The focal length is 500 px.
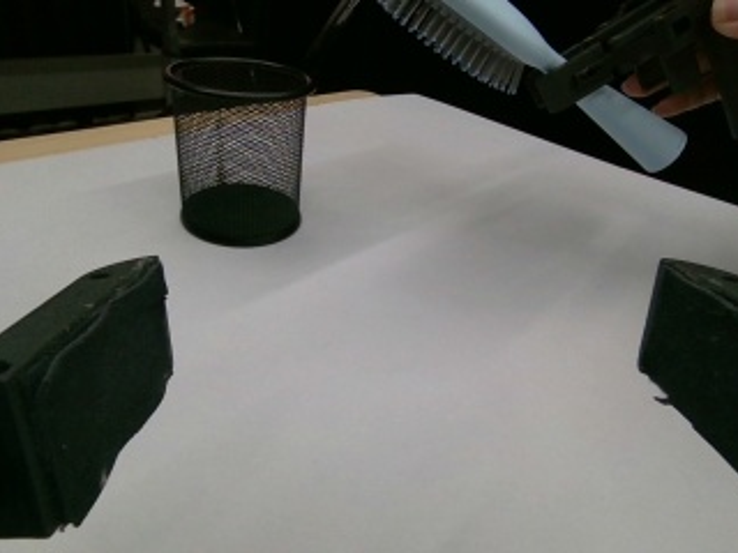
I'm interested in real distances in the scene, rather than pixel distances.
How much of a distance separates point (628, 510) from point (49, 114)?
2.208 metres

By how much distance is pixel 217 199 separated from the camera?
0.310m

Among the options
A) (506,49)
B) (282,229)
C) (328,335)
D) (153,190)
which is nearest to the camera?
(328,335)

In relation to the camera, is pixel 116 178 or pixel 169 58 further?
pixel 169 58

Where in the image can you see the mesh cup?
(236,148)

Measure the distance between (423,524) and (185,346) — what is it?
140 mm

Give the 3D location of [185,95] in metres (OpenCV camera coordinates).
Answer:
(-0.102, -0.101, 0.279)

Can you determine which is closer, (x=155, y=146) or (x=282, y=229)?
(x=282, y=229)

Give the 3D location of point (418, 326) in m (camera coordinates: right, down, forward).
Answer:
(0.028, 0.028, 0.287)

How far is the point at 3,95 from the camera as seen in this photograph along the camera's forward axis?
141.4 cm

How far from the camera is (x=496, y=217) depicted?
419 millimetres

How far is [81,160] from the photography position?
15.84 inches

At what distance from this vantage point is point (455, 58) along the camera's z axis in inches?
11.98

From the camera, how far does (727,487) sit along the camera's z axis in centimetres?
22.2

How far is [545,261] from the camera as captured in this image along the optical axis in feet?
1.212

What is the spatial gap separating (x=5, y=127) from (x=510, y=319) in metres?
2.081

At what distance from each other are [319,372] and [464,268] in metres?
0.144

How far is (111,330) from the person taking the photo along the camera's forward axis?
7.2 centimetres
